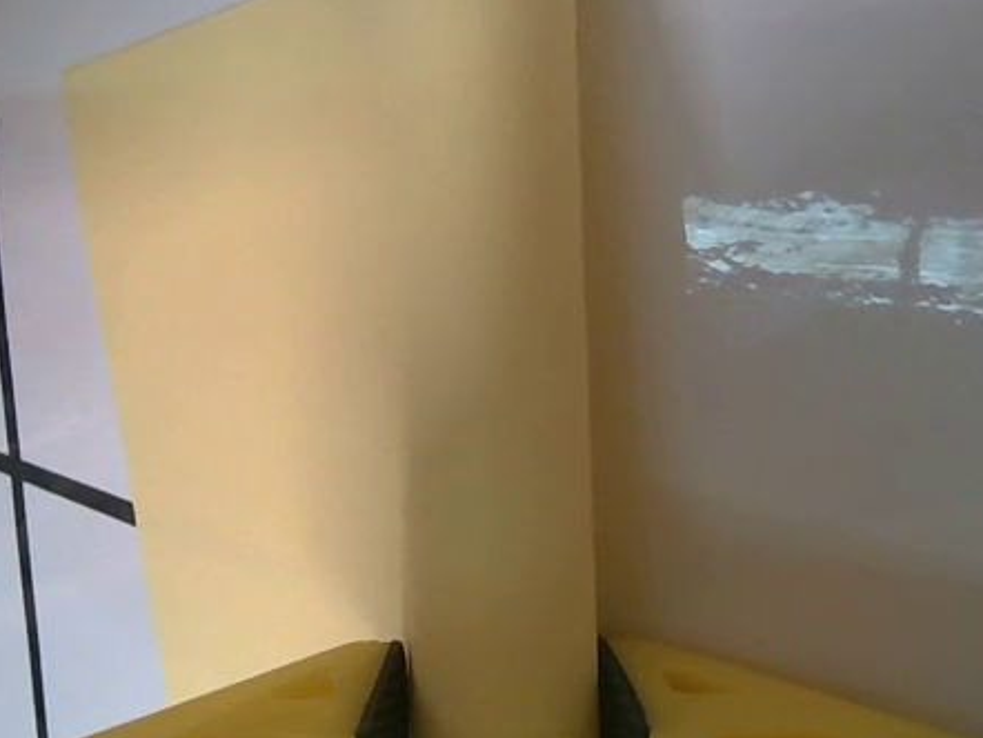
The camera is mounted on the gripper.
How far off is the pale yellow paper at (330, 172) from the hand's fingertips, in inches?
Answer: ~2.3 in.
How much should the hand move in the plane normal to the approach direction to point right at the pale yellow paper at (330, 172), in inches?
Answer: 0.8 in to the left and 1.8 in up.
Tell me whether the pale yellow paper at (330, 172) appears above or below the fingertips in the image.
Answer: Above.
